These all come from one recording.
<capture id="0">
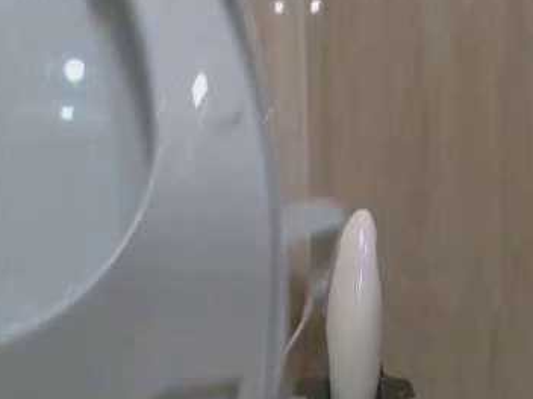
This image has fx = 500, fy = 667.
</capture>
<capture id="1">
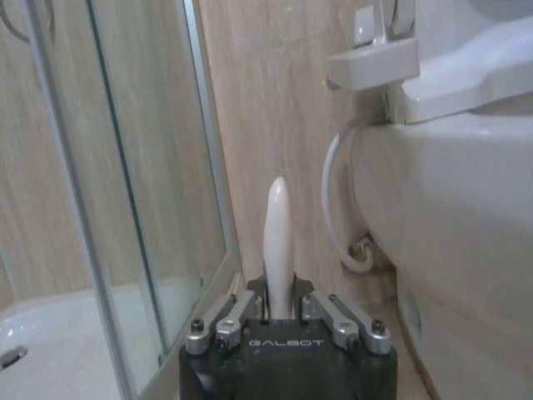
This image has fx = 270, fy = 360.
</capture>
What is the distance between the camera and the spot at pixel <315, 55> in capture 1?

Roughly 71.1 centimetres from the viewpoint.

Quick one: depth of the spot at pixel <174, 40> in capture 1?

About 68.4 centimetres.

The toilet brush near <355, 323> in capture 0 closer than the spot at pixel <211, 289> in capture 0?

yes

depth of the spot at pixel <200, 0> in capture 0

Somewhere near 41.9 centimetres.

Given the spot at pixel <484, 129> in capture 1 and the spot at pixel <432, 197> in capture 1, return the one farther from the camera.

The spot at pixel <432, 197> in capture 1 is further away.

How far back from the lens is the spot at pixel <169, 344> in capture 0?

Looks like 34.5 centimetres.

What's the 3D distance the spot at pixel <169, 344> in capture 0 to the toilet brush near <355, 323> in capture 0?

Looks like 20.0 centimetres.

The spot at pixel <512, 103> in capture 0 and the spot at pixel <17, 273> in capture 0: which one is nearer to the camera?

The spot at pixel <17, 273> in capture 0 sits closer.

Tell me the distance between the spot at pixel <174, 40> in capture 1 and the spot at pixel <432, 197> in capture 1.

~64.9 centimetres

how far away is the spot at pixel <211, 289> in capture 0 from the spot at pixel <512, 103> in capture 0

It comes to 39.1 centimetres.

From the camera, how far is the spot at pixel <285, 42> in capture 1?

I'd estimate 72.2 centimetres.

